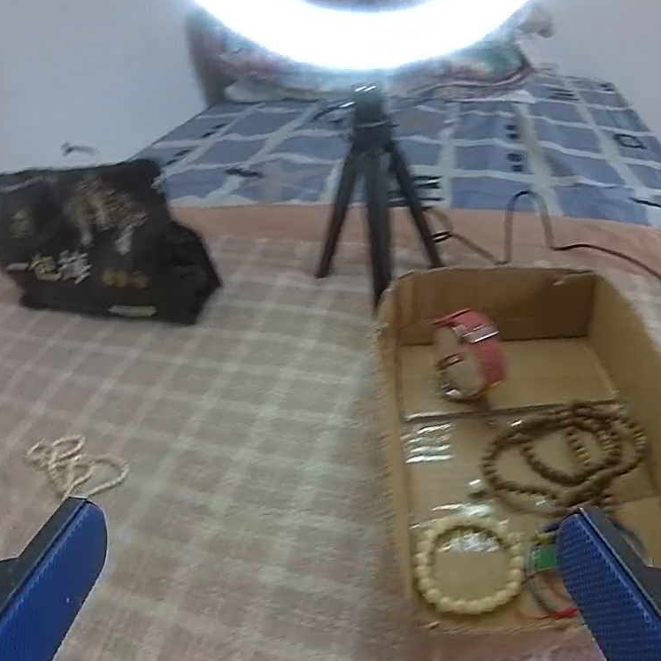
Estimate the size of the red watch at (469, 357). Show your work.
True span: about 5.7 cm
Edge pixels: (462, 310), (476, 398)
Span in pixels = sqrt((476 - 462)^2 + (398 - 310)^2) = 89 px
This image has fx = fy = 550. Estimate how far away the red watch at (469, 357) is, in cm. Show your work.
Depth = focal length * true span / span in pixels = 550 * 5.7 / 89 = 35.2 cm
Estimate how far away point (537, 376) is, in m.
0.370
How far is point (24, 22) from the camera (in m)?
0.640
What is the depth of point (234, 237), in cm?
59.1
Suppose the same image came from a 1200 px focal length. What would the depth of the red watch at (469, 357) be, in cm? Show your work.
Depth = focal length * true span / span in pixels = 1200 * 5.7 / 89 = 76.9 cm
